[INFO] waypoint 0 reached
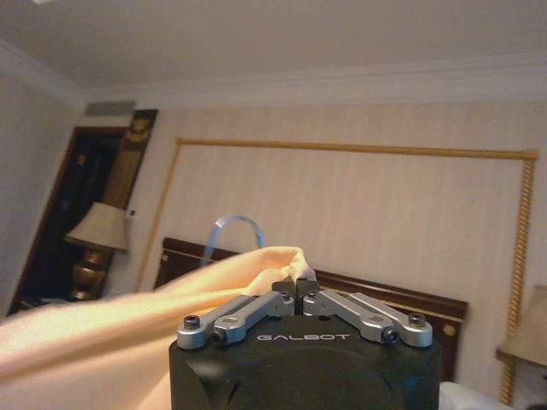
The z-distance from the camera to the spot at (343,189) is 2.1 m.
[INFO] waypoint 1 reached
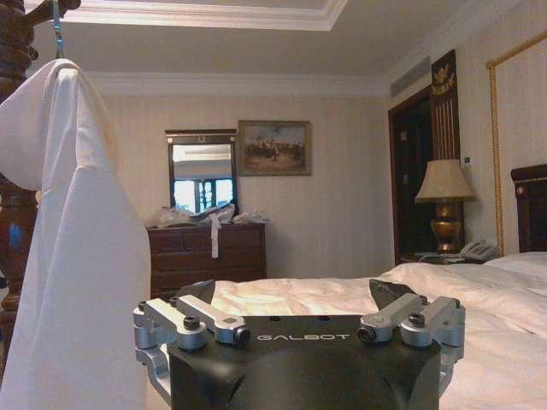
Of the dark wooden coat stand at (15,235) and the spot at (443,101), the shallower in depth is the dark wooden coat stand at (15,235).
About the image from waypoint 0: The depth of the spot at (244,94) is 2.6 m.
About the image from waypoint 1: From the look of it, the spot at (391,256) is 4.0 m from the camera.
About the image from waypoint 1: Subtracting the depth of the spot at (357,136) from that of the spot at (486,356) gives -3.2 m.
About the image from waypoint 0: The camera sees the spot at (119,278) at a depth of 2.7 m.
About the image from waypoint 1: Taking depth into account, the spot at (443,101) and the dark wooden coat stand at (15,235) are 3.2 m apart.
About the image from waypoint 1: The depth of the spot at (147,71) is 3.5 m.
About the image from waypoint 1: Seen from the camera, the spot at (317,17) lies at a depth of 2.8 m.
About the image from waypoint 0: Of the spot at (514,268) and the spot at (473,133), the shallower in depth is the spot at (514,268).
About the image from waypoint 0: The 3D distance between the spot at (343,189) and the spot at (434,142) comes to 0.6 m.
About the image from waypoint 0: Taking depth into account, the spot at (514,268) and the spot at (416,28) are 1.3 m apart.
